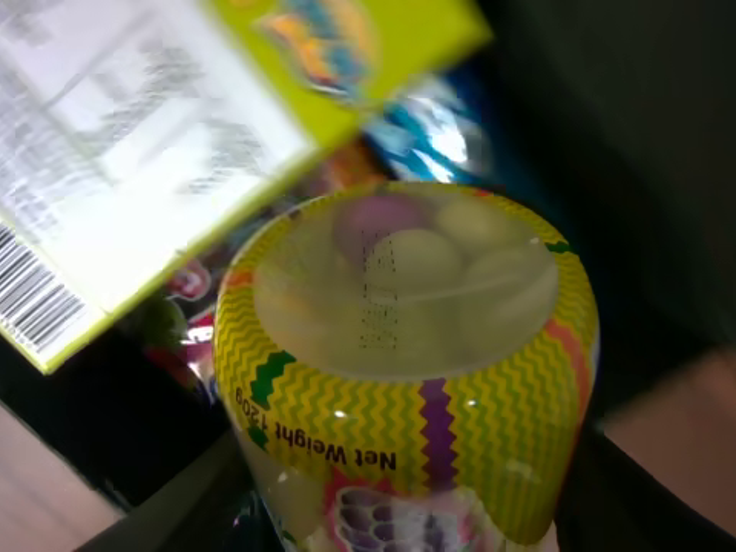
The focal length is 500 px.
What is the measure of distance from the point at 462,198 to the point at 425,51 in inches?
1.77

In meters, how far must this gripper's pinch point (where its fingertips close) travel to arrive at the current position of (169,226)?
0.080

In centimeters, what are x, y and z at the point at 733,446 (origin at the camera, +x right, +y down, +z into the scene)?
(18.2, 8.5, 23.3)

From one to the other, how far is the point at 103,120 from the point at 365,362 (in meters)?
0.097

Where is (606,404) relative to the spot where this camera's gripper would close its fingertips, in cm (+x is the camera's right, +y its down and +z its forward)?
(6.8, 0.6, 5.6)

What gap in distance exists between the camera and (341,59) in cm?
11.3

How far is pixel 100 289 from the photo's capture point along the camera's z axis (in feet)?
0.440

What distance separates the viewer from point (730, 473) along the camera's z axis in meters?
0.237

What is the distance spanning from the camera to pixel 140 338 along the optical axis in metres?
0.196

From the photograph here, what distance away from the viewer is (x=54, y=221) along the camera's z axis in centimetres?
12.9

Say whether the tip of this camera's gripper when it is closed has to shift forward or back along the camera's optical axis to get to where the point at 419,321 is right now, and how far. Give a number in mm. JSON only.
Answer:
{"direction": "back", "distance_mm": 29}

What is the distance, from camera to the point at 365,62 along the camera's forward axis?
113 mm

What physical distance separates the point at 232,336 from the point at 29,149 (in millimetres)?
91

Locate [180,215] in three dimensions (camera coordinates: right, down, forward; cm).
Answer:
(-4.6, -1.5, 12.7)

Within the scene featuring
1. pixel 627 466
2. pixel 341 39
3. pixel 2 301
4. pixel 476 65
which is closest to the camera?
pixel 627 466

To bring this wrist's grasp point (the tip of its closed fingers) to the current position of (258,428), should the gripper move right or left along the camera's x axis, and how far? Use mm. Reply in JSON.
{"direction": "left", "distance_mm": 20}

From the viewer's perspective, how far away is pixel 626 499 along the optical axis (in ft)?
0.200

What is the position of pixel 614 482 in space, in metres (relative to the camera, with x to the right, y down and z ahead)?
(0.033, 0.028, 0.065)

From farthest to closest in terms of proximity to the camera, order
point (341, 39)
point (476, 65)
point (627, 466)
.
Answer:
point (476, 65)
point (341, 39)
point (627, 466)

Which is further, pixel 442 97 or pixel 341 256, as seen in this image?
pixel 442 97

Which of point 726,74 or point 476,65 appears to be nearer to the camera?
point 726,74

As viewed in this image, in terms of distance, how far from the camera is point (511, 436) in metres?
0.059

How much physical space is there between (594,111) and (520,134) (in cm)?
2.5

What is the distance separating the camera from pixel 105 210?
127 mm

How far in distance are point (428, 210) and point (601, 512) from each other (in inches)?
2.06

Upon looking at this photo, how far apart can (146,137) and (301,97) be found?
3.8 cm
